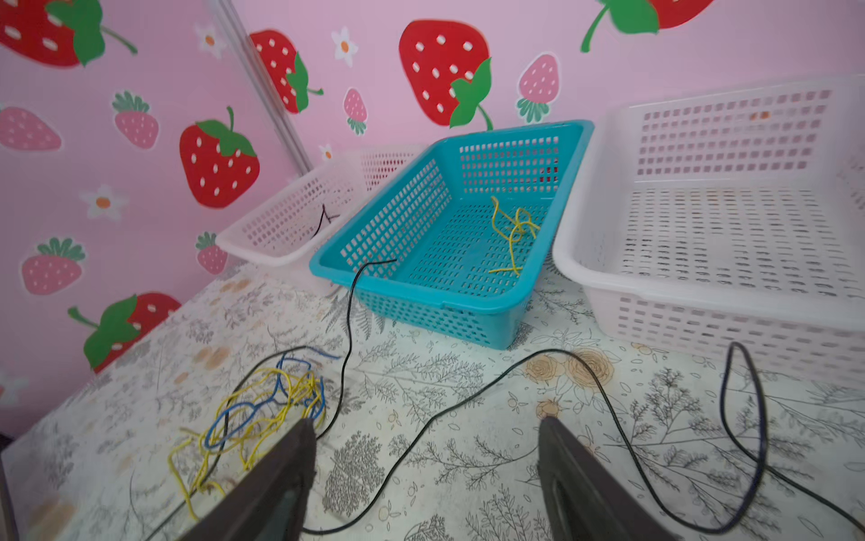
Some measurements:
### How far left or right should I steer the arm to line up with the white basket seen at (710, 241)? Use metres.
0.313 metres right

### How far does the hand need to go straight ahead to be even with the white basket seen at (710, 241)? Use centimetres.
24.0 centimetres

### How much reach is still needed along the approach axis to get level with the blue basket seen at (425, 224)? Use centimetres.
41.9 centimetres

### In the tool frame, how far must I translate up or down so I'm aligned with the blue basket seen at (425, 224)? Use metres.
0.086 metres down

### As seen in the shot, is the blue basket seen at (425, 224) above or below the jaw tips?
Above

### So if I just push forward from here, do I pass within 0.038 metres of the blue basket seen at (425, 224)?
No

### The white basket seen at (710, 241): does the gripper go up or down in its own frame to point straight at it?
Down

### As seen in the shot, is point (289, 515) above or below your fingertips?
Below

